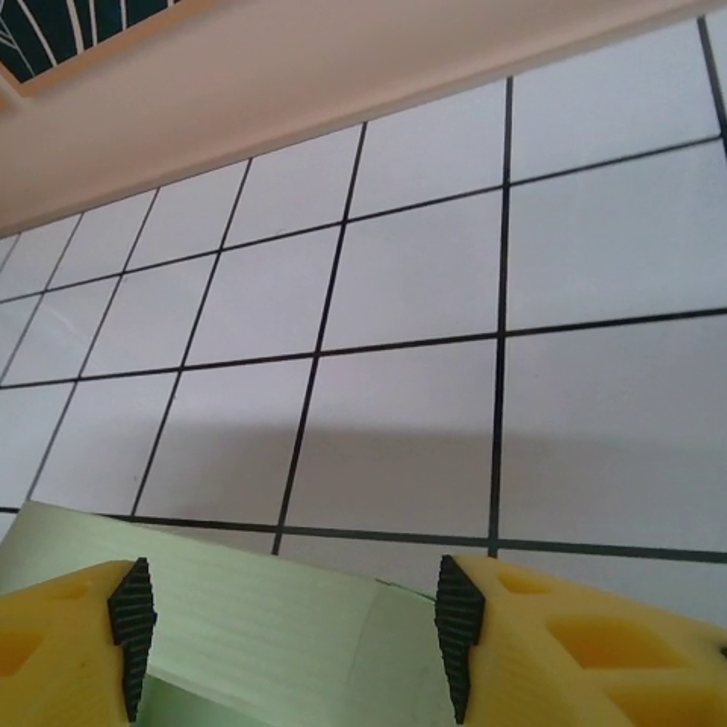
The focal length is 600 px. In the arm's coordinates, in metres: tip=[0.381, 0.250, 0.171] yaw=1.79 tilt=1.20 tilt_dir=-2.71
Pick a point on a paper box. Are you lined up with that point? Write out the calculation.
Paper box: pixel (237, 614)
Where the gripper would land if lowered vertically: (419, 663)
Gap right in the picture ≈ -0.046 m
Gap up in the picture ≈ 0.017 m
Picture right, in the arm's axes = (cos(yaw), sin(yaw)) = (cos(1.79), sin(1.79)) = (-0.217, 0.976)
Picture up, in the arm's axes = (-sin(yaw), cos(yaw)) = (-0.976, -0.217)
Move = gap right × picture right + gap up × picture up = -0.046 × (-0.217, 0.976) + 0.017 × (-0.976, -0.217) = (-0.007, -0.049) m
New position = tip + move = (0.381, 0.250) + (-0.007, -0.049) = (0.374, 0.201) m
Distance to move = √((-0.007)² + (-0.049)²) = 0.049 m
Lined up (within 0.02 m)? 0.049 ≥ 0.02, so no
